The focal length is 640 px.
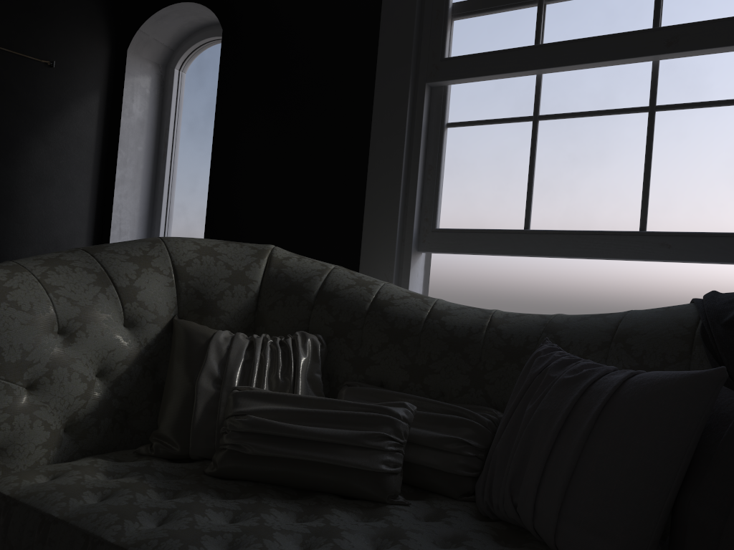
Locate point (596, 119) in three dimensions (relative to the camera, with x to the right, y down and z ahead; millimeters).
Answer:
(868, -637, 2409)

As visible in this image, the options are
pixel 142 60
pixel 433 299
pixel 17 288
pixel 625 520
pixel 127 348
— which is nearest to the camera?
pixel 625 520

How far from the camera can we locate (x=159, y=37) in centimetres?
406

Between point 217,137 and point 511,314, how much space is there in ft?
7.15

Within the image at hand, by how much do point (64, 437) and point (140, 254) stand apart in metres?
0.63

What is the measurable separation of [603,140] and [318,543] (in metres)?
1.81

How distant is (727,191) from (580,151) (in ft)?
1.74

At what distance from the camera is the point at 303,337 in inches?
82.3

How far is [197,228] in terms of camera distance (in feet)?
13.3

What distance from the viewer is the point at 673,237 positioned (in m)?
2.22

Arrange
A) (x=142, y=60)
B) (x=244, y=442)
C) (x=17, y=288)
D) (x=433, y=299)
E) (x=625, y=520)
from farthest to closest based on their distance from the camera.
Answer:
(x=142, y=60) > (x=433, y=299) > (x=17, y=288) > (x=244, y=442) > (x=625, y=520)

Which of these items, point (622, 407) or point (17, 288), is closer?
point (622, 407)

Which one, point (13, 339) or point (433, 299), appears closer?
point (13, 339)

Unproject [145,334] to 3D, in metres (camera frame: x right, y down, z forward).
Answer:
(-0.72, 0.15, 2.06)

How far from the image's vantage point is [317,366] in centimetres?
204

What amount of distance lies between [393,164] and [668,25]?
1.14 metres

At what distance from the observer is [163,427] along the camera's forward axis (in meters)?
1.86

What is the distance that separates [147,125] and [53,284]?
8.35ft

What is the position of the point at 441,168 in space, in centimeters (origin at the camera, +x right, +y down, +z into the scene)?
(32, -51, 272)

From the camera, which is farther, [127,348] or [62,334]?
[127,348]

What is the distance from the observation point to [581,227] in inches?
95.0

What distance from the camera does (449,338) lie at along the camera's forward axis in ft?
6.53

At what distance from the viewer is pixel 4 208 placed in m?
3.51
